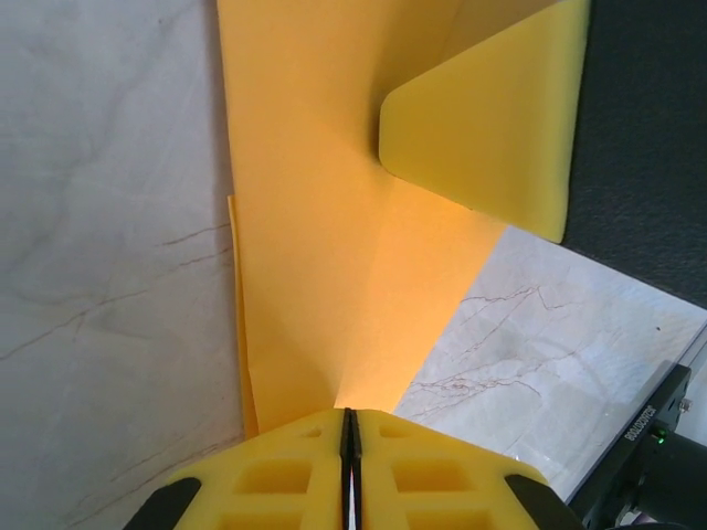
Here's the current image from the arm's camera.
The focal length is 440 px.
How much left-right adjustment before the fingers are lined up with the orange-yellow paper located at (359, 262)?

right: 0.2 cm

Given the gripper's current pointing direction, how far ahead of the fingertips is the orange-yellow paper?

1.9 cm

In the camera on the hand, the orange-yellow paper is how much up or down from the gripper center line?
1) up: 3.1 cm
2) down: 3.1 cm

1

